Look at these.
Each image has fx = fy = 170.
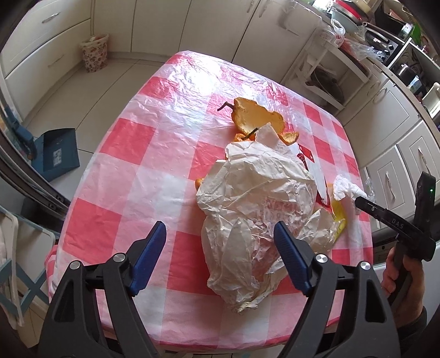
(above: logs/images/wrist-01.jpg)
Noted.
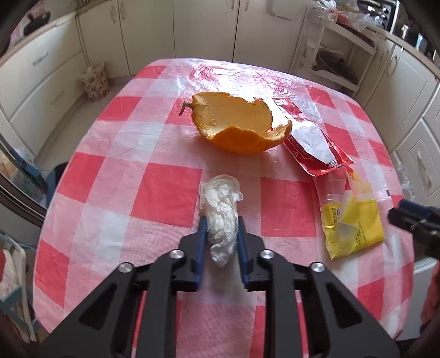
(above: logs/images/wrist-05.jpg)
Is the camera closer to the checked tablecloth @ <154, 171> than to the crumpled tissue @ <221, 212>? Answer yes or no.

No.

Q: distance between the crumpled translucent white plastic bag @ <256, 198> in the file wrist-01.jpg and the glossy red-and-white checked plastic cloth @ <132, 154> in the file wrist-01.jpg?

About 5.4 in.

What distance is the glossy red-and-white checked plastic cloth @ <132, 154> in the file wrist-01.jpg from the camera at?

About 6.7 in.

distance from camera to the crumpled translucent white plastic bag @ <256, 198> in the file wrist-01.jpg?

About 4.8 in.

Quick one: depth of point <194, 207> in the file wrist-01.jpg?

About 6.5 in.

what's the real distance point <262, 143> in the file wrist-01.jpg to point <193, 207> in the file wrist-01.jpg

About 4.0 in.

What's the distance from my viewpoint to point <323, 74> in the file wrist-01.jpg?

About 30.0 in.

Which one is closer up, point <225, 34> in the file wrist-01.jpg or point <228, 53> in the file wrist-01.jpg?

Point <225, 34> in the file wrist-01.jpg.

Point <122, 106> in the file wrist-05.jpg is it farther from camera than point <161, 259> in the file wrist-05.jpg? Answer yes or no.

Yes.

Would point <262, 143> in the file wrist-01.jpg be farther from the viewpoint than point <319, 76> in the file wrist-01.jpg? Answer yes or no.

No.

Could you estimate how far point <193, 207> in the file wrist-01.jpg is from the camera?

About 6.6 in.

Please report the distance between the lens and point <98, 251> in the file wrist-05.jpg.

About 4.1 in.

